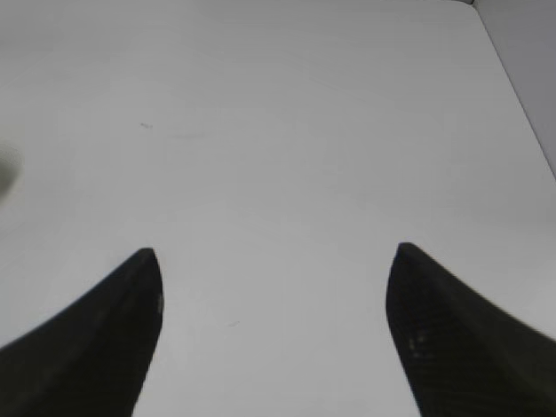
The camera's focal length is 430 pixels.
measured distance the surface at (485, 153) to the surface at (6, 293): 0.439 m.
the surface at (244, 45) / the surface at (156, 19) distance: 0.119 m.
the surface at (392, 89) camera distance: 0.486 m.
